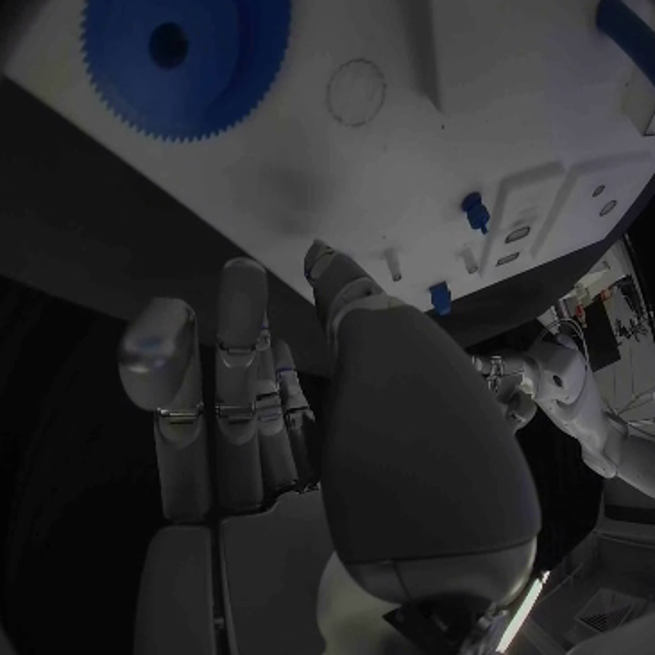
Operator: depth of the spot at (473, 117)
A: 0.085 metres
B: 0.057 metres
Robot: A
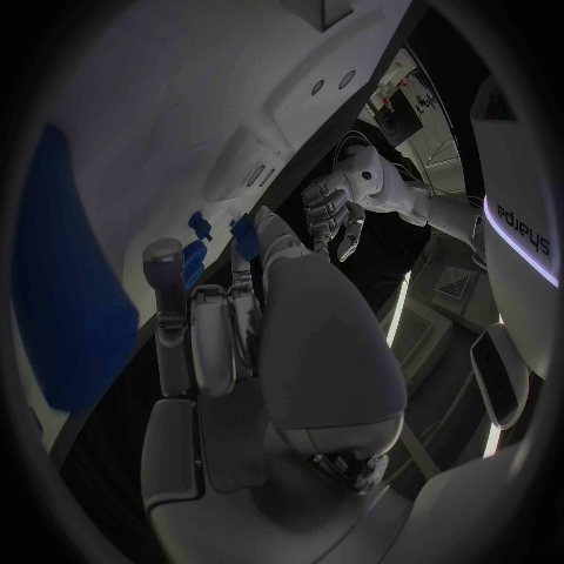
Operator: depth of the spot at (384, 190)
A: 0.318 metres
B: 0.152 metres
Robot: A
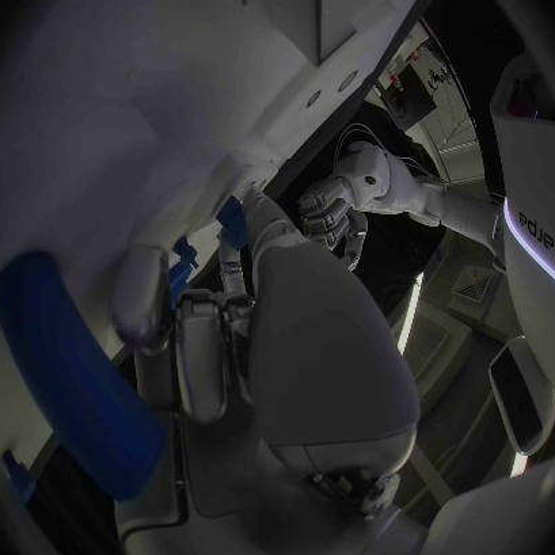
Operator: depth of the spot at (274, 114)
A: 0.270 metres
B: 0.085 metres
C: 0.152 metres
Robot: B
